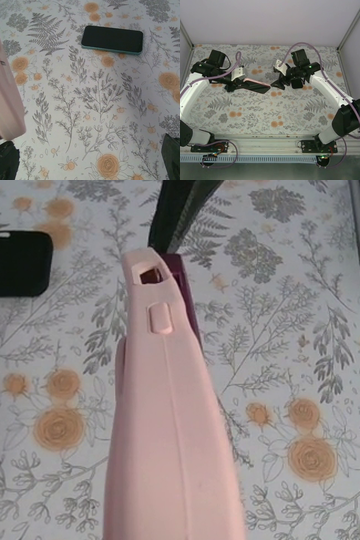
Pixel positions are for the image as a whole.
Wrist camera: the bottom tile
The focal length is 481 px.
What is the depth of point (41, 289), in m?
0.442
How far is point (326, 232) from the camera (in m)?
0.513
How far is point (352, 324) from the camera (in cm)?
45.4
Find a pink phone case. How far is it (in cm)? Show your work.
Pixel: (174, 469)
Endpoints: (109, 457), (233, 457)
Size in the image = 233 - 109 = 124 px
Actual size: about 1.8 cm
Distance = focal length * actual size / size in the image = 481 * 1.8 / 124 = 7.0 cm
